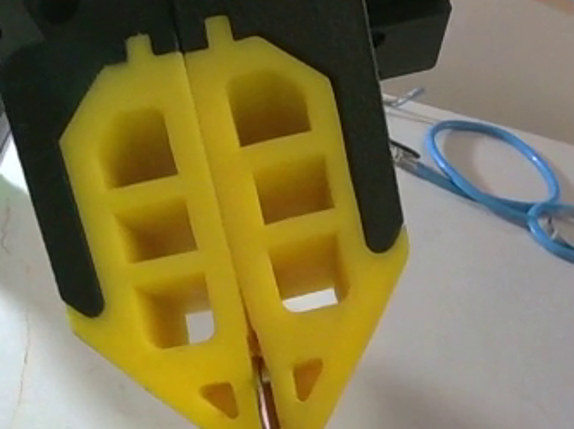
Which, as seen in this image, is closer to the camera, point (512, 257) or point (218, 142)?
point (218, 142)

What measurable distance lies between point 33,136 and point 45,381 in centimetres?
27.8

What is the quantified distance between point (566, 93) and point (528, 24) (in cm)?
10.5

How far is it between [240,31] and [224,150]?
0.054 feet

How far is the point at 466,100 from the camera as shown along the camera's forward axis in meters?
0.761

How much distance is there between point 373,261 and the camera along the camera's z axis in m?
0.097

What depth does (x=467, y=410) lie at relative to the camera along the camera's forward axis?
411 mm

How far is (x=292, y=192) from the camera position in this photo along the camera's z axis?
10.0 cm

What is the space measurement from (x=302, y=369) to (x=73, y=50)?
56 millimetres

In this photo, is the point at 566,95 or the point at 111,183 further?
the point at 566,95

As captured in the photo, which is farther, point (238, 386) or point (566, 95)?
point (566, 95)

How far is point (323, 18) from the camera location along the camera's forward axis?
95 millimetres

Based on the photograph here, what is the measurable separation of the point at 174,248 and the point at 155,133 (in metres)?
0.018

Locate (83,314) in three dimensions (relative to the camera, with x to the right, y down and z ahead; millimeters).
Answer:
(-29, 14, 97)

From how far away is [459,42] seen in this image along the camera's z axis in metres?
0.717

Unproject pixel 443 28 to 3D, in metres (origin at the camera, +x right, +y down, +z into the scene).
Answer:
(0.032, -0.037, 0.139)

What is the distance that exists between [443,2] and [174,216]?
0.073m

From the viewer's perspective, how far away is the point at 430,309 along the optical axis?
47.1 cm

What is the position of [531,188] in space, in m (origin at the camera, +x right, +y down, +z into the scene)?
(0.231, -0.024, 0.639)

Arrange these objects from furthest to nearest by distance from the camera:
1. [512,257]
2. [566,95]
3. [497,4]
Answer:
1. [566,95]
2. [497,4]
3. [512,257]

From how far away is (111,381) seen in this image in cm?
35.2

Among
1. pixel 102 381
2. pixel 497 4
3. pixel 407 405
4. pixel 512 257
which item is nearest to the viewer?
pixel 102 381

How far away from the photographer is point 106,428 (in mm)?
332
